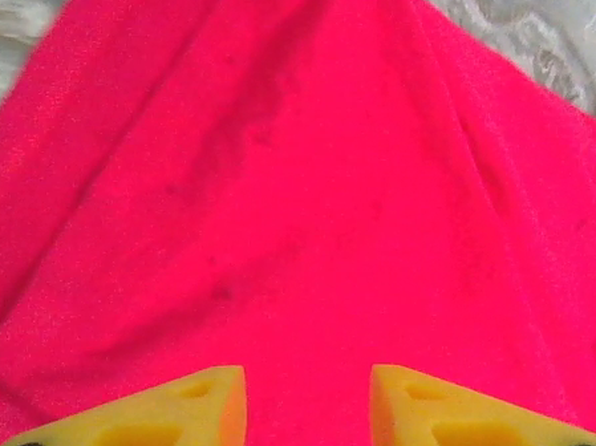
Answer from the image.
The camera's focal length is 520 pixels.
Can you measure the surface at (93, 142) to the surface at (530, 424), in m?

About 0.216 m

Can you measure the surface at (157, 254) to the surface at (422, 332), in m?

About 0.157 m

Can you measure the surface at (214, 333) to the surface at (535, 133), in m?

About 0.262 m

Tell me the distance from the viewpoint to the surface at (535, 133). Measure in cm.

About 36.2 cm

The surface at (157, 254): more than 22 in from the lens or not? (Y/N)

N

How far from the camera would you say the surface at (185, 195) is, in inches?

About 9.9 in

